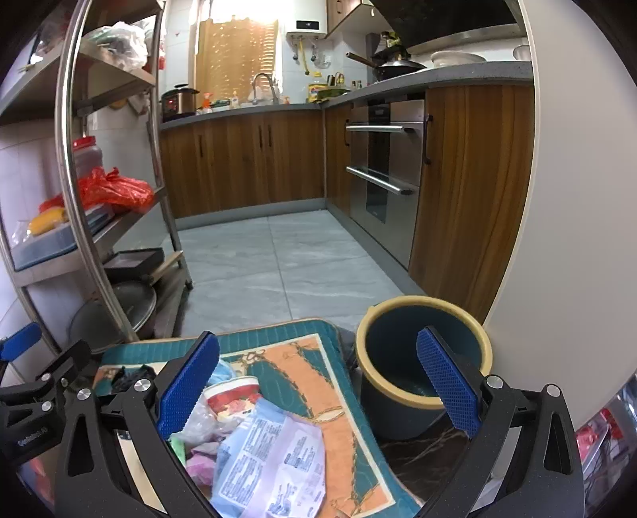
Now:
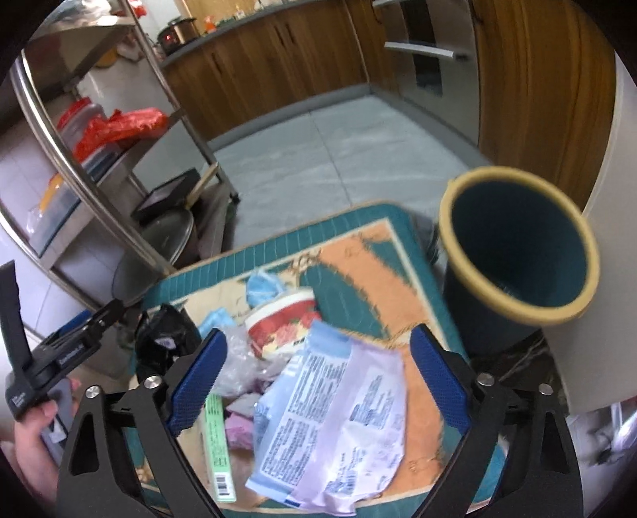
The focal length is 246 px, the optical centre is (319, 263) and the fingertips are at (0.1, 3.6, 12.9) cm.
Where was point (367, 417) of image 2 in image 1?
[296, 463]
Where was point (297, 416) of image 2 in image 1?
[249, 454]
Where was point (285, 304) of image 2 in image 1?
[236, 385]
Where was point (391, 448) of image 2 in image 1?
[315, 486]
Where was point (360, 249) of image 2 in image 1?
[295, 353]
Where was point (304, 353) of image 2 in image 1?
[253, 417]
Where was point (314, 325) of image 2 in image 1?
[259, 401]
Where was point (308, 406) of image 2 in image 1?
[256, 449]
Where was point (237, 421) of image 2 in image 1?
[199, 459]
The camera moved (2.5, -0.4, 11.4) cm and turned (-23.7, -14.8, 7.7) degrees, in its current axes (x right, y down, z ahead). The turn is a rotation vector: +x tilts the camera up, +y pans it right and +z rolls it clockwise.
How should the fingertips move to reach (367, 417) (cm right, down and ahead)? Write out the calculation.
In image 1: (296, 463)
Lens distortion: too large to triangulate
Depth by eye ≈ 17.1 cm
Right of the camera ≈ 4.0 cm
Down from the camera ≈ 12.7 cm
From the fingertips = (right, down, depth) - fingertips = (4.0, 12.7, 17.1) - (0.1, 3.6, 12.9) = (3.9, 9.1, 4.2) cm
Would the fingertips close on that exact spot? no
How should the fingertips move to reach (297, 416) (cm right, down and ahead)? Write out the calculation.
In image 1: (249, 454)
Lens distortion: too large to triangulate
Depth by eye ≈ 15.7 cm
Right of the camera ≈ -1.6 cm
Down from the camera ≈ 11.4 cm
From the fingertips = (right, down, depth) - fingertips = (-1.6, 11.4, 15.7) - (0.1, 3.6, 12.9) = (-1.7, 7.8, 2.8) cm
Would the fingertips close on that exact spot? no
